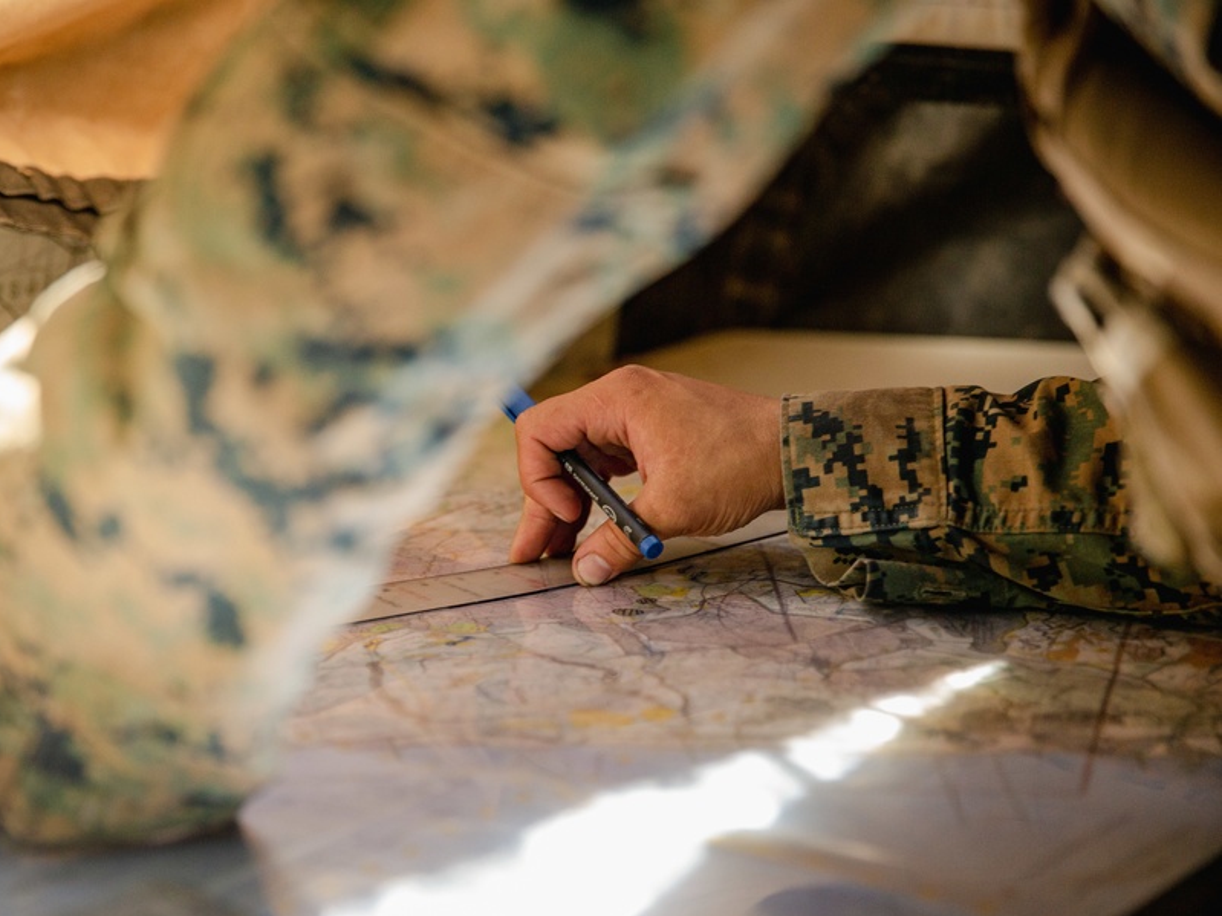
ok so the blue-capped marker and the surface at (181,473), which one is further away from the camera in this shot
blue-capped marker
Pick the farther one: the surface at (975,707) or the surface at (615,175).
surface at (975,707)
How far away from the viewer does the surface at (97,724) sit? Give it in cm. Leave out the unit.
72.5
Distance of the blue-capped marker at pixel (594,485) relative to the surface at (975,707)? Give it in cm. Leave out the unit.
22.7
If you measured straight from the surface at (181,473) to the surface at (615,175) with a ruler, what would you get? Give it in cm. Leave out the unit.
15.3
